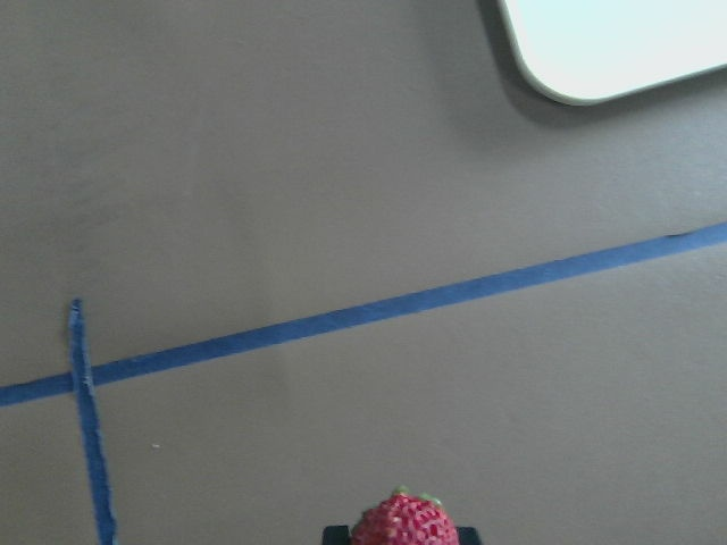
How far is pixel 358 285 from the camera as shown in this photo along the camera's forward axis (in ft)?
0.847

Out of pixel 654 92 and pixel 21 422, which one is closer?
pixel 21 422

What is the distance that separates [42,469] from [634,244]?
304mm

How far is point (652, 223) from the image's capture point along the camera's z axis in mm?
265

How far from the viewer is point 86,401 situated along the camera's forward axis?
0.819 ft

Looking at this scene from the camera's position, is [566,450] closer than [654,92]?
Yes

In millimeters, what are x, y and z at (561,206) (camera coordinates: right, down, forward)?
(99, -35, 265)

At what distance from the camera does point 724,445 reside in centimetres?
25.2

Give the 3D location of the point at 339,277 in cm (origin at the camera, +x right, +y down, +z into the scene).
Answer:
(-1.2, 0.1, 25.8)

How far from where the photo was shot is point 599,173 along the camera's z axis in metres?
0.267

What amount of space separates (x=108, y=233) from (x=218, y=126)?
7.5cm

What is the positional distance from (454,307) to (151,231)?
15.3 cm

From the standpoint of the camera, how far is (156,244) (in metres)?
0.258

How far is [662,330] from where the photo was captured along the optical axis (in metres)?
0.259

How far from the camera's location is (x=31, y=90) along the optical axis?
26.6 cm

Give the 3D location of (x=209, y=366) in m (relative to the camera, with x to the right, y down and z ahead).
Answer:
(-0.074, 0.043, 0.253)

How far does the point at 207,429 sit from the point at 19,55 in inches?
8.36

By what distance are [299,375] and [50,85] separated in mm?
193

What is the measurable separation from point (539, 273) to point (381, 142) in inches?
4.02

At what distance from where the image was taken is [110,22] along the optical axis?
27.1 cm
